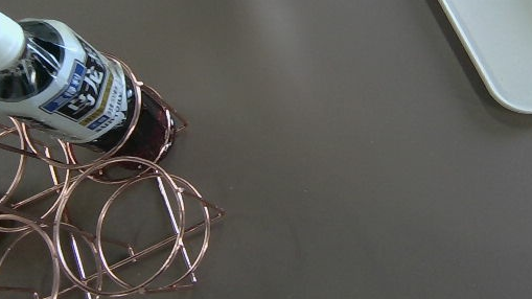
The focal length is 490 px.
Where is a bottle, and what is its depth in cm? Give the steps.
Pixel: (46, 77)
Edge pixels: (41, 128), (85, 41)
Apparent size = √((85 − 41)² + (128 − 41)²) = 97 px
Real size ≈ 6.0 cm
Distance = focal length × real size / apparent size = 490 × 6.0 / 97 = 30.3 cm
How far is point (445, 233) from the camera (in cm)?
39.6
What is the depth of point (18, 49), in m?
0.260
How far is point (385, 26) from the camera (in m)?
0.463
